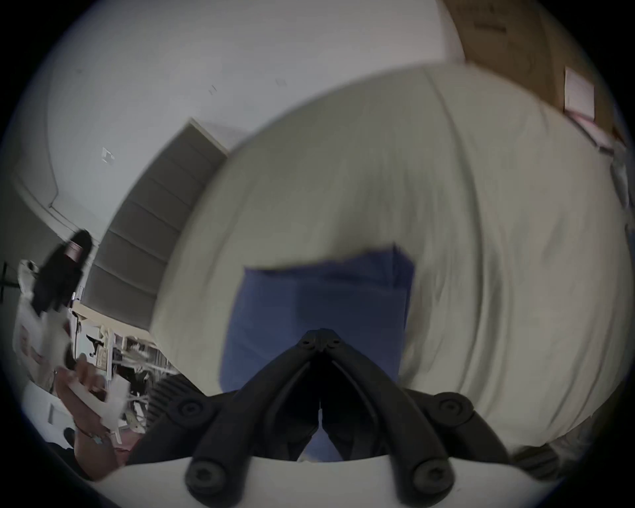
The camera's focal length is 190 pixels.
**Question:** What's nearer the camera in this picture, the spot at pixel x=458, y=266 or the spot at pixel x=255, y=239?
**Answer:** spot at pixel x=458, y=266

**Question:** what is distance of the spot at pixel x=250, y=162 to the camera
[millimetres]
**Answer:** 511

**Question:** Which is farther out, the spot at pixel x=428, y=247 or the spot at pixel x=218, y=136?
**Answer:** spot at pixel x=218, y=136

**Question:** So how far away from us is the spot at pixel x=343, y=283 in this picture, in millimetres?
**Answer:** 188

